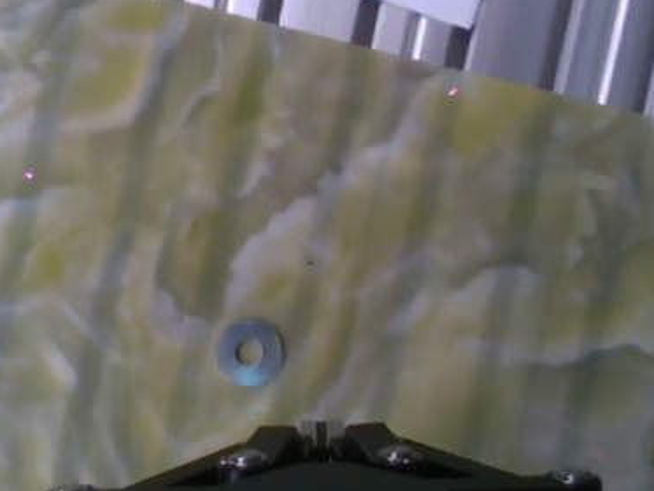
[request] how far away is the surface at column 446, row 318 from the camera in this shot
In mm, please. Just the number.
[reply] 329
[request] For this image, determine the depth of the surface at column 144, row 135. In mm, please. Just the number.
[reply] 323
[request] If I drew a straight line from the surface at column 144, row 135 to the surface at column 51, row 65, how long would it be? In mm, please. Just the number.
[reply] 47
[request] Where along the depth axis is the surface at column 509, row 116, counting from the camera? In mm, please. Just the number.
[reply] 325
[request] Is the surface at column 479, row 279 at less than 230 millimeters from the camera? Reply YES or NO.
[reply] NO
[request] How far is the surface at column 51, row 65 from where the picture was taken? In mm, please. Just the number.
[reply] 321
